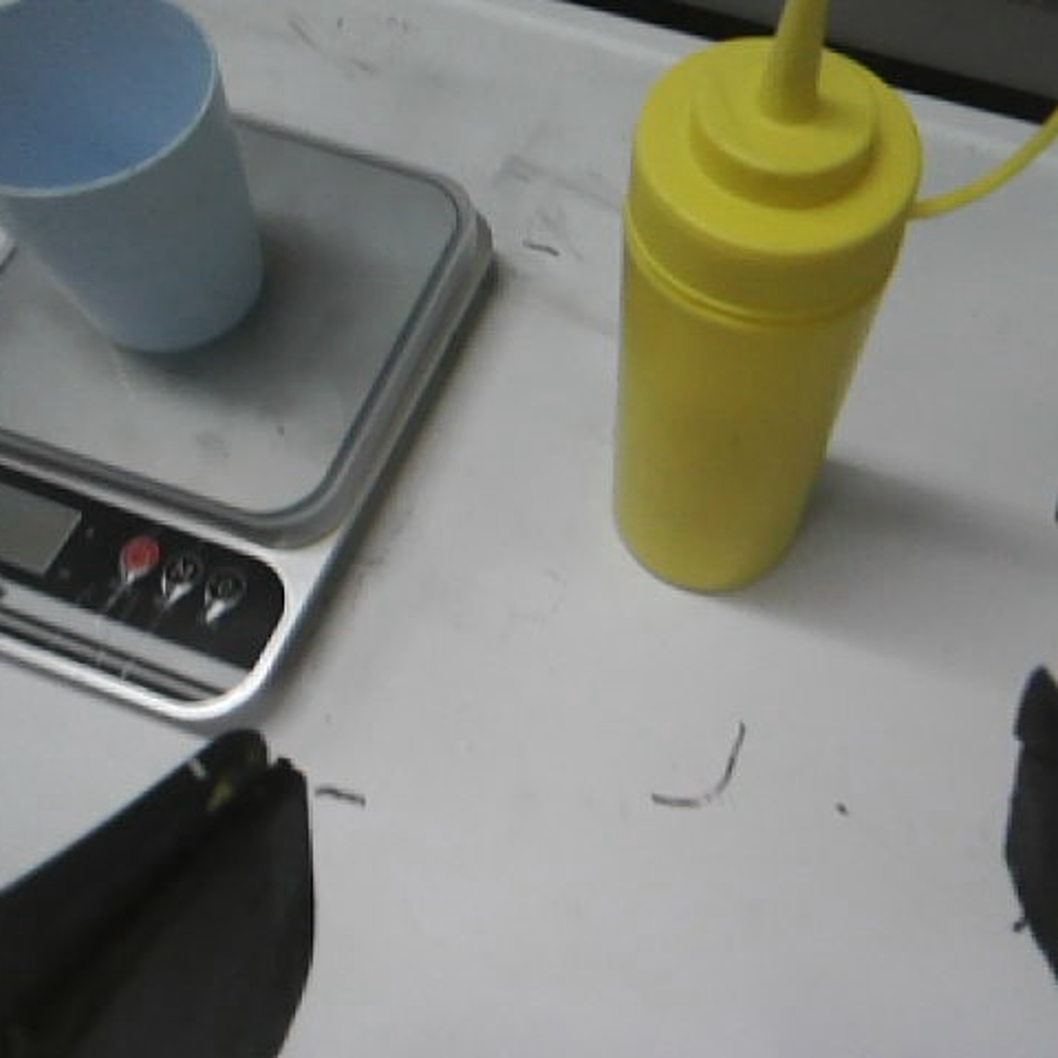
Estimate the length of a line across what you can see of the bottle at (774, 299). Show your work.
Real size ~ 5.7 cm
Opposite edges: (624, 256), (870, 327)
Size in the image = sqrt((870 - 624)**2 + (327 - 256)**2) = 256 px
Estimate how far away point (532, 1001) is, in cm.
29.6
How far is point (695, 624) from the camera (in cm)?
35.2
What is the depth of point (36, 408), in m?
0.338
